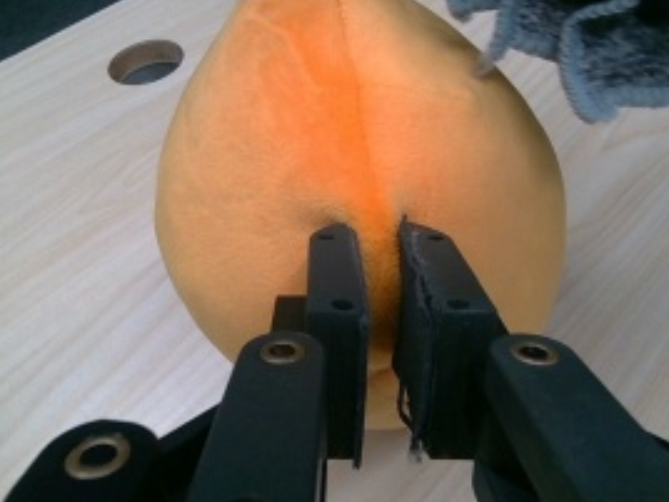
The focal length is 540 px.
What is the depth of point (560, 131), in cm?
28.4
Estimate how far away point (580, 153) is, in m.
0.273
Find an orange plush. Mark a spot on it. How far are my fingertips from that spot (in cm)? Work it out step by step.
Where the fingertips would meet: pixel (379, 273), depth ≈ 11.2 cm
Orange plush: pixel (343, 123), depth ≈ 10.4 cm
Ahead = object depth − fingertip depth = 10.4 − 11.2 = -0.8 cm
Right of the fingertips ≈ -0.8 cm
Down from the fingertips ≈ -2.9 cm
Total distance = √(ahead² + right² + down²) = √((-0.8)² + (-0.8)² + (-2.9)²) = 3.1 cm
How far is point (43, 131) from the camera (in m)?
0.316
